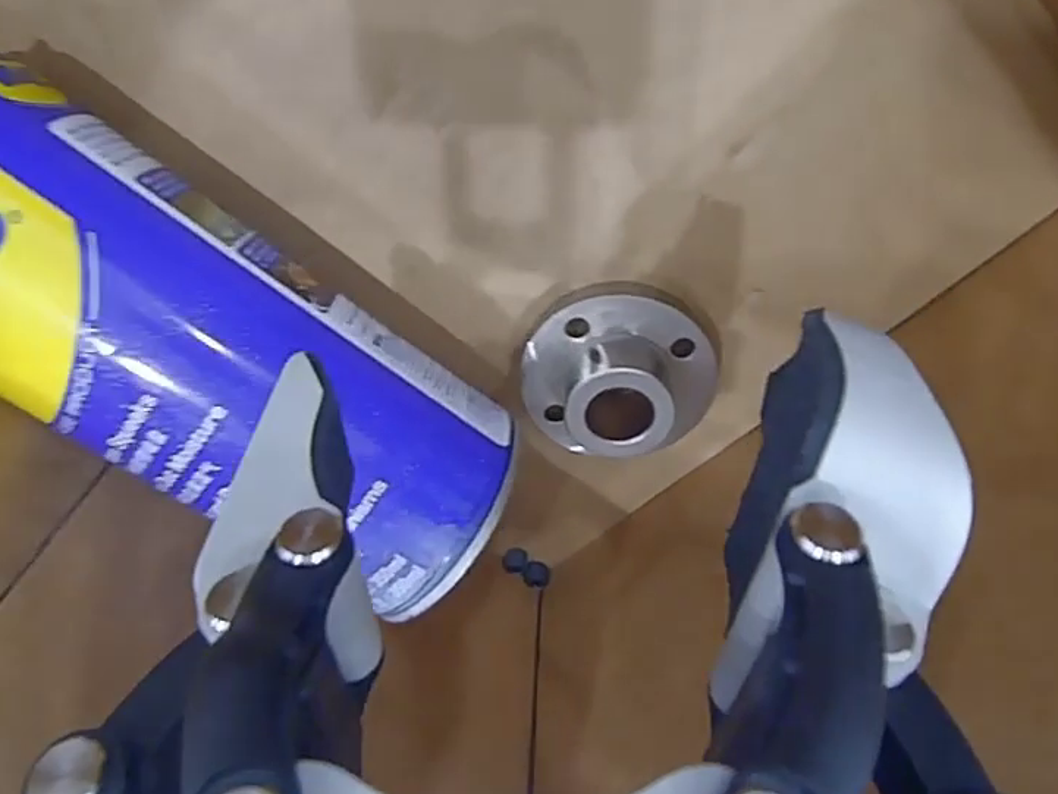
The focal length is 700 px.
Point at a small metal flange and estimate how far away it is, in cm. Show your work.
Position in the image: (619, 383)
Edge pixels: (517, 371), (719, 371)
Size in the image = 719 − 517 = 202 px
True size ≈ 5.6 cm
Depth = focal length × true size ÷ size in the image = 700 × 5.6 ÷ 202 = 19.4 cm
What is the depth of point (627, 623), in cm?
20.8
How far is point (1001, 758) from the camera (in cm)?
11.5
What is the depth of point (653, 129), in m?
0.164
